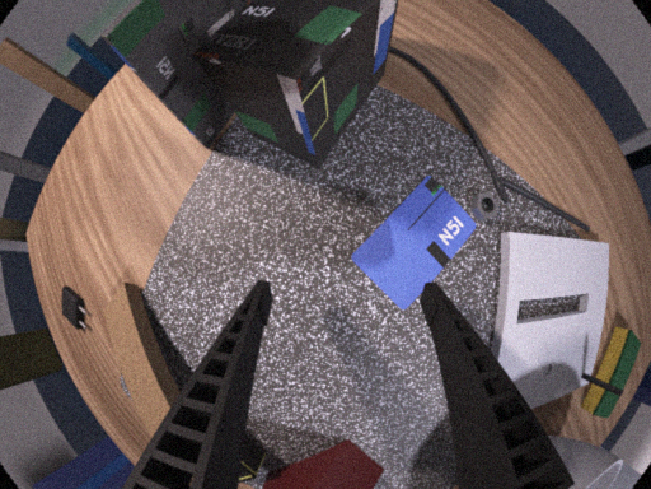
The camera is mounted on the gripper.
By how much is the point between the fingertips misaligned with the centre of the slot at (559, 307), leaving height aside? Around 0.193 m
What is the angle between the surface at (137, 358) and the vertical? Around 75 degrees
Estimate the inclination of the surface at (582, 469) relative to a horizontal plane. Around 85 degrees
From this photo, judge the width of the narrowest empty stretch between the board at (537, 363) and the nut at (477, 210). Around 0.016 m
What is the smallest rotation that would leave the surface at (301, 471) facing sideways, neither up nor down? Around 0 degrees
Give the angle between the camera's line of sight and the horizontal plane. Around 85 degrees
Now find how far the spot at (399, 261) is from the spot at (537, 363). Around 0.163 m
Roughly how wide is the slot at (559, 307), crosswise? Around 0.019 m
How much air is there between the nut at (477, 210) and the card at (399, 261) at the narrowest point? Around 0.004 m
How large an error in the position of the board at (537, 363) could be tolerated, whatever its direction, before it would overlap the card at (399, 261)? Around 0.026 m
